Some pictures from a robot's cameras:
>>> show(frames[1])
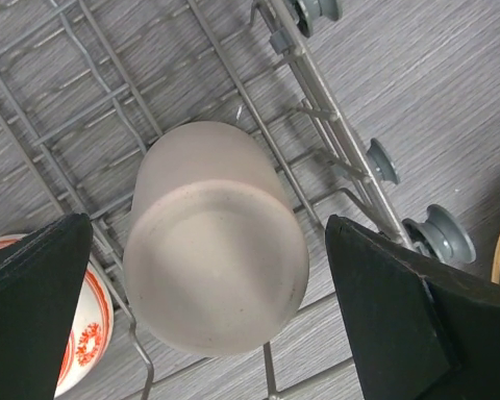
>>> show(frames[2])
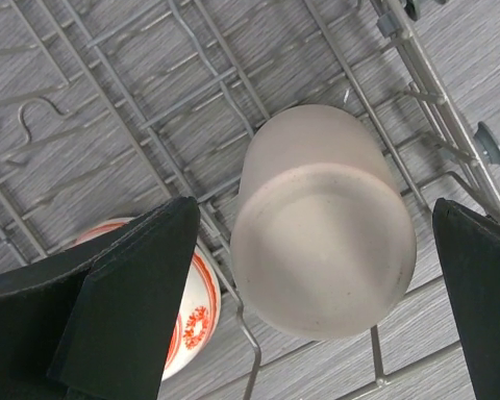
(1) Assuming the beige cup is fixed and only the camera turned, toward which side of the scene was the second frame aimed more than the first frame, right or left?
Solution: Left.
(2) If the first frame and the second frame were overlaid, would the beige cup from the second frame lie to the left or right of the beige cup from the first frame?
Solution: Right.
